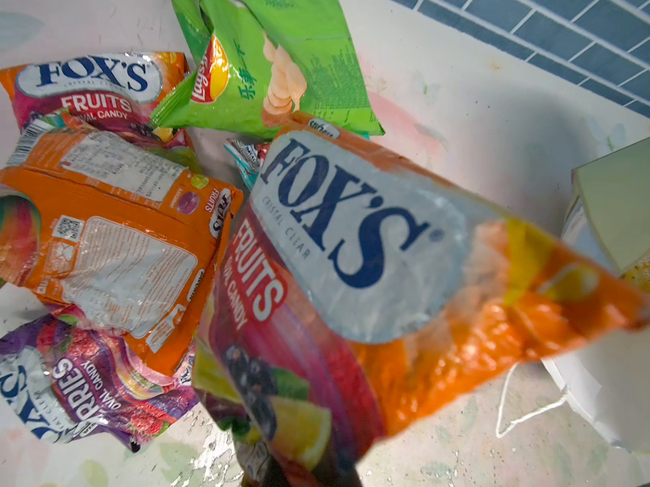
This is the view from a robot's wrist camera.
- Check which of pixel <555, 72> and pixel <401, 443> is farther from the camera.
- Pixel <555, 72>.
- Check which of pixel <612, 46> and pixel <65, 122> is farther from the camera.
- Pixel <612, 46>.
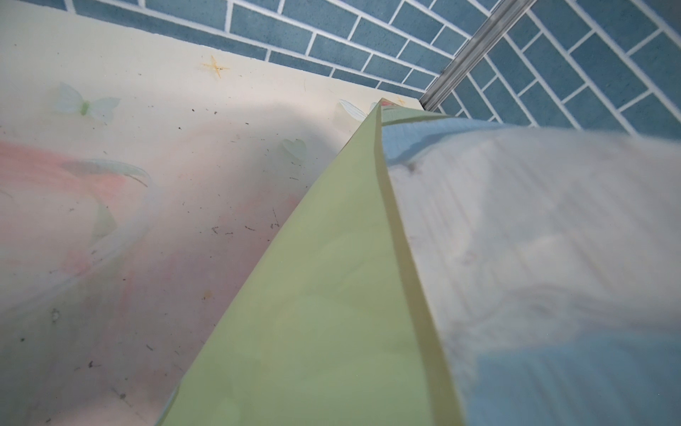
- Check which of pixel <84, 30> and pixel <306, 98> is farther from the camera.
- Pixel <306, 98>.
